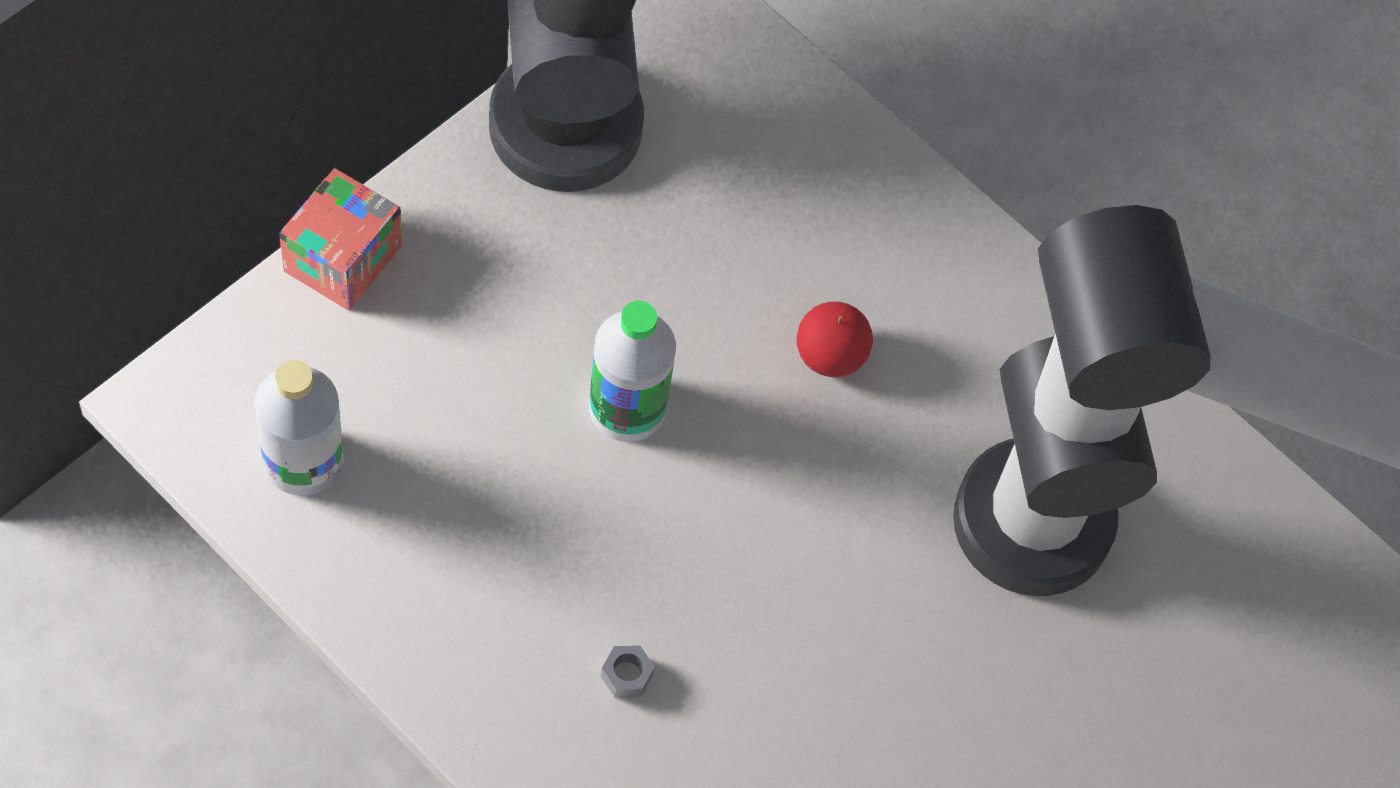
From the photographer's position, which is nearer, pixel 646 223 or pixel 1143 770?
pixel 1143 770

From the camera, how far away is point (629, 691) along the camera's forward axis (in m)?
2.26

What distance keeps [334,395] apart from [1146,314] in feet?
2.27

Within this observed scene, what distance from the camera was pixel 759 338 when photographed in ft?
8.00

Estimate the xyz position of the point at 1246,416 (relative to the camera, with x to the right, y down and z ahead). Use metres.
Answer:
(0.645, 0.027, 3.193)

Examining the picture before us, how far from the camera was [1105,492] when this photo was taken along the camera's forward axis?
7.177 ft

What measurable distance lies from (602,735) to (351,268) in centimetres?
46.5

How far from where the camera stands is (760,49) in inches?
101.64

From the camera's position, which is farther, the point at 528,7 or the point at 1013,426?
the point at 528,7

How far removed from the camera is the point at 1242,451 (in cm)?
242.7

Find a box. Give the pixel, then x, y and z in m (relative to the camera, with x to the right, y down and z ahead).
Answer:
(341, 239), at (-0.314, -0.135, 2.371)

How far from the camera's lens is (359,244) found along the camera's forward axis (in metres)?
2.37

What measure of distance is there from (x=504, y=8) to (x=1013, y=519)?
1051 millimetres

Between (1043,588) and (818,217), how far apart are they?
417 mm

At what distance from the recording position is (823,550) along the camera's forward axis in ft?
7.71

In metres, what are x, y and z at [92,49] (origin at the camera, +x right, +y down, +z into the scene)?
(-0.556, -0.315, 2.479)

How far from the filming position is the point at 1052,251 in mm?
2021

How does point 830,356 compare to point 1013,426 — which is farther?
point 830,356
